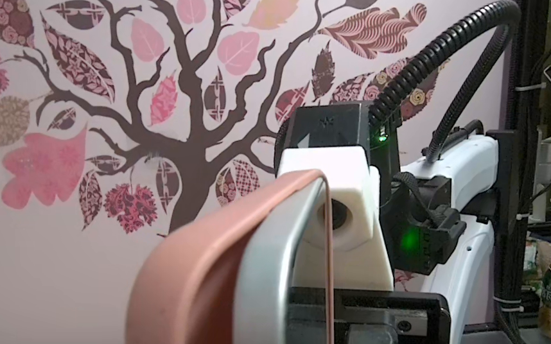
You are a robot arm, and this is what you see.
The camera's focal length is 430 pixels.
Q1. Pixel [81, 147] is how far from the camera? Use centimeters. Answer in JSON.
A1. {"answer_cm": 70.2}

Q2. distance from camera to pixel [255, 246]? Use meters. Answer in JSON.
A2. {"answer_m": 0.069}

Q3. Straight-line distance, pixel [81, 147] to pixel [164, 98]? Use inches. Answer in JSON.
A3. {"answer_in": 6.0}

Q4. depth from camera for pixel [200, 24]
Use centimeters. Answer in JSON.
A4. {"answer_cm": 66.7}

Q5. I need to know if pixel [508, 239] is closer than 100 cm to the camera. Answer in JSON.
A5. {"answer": true}

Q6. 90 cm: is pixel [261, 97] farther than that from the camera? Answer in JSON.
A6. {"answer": false}

